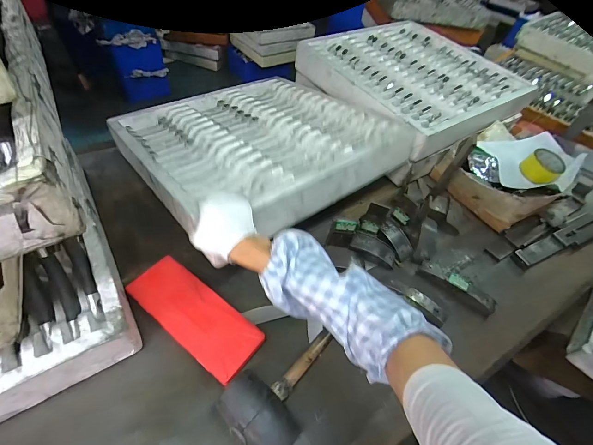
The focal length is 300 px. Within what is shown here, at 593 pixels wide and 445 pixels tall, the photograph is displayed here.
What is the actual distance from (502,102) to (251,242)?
2.738 ft

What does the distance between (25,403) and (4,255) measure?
27.4 cm

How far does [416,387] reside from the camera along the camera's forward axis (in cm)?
27.8

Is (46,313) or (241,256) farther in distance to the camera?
(46,313)

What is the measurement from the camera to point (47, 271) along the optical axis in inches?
19.42

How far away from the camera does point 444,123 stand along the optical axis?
77.8cm

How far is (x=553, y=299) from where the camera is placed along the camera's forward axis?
0.808m

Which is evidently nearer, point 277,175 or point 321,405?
point 321,405

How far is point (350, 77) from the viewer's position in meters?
0.856

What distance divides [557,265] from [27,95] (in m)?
1.073

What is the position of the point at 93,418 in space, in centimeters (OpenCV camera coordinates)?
(-29.9, 29.0, 45.0)

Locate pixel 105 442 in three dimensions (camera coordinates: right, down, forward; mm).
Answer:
(-274, 317, 439)

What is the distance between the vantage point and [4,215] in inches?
10.17

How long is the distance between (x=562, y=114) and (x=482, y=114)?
0.692 meters

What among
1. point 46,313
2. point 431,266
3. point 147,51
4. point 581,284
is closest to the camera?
point 46,313

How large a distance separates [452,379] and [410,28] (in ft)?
4.197

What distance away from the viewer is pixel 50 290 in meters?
0.487

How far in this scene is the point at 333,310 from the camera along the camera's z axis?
371 millimetres

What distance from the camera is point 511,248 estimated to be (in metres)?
0.745

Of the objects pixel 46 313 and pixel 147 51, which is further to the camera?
pixel 147 51

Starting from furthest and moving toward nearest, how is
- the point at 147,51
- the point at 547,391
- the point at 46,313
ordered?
the point at 147,51, the point at 547,391, the point at 46,313

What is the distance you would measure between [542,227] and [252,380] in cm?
81.0

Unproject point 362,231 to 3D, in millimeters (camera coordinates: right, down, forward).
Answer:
(148, 21, 683)
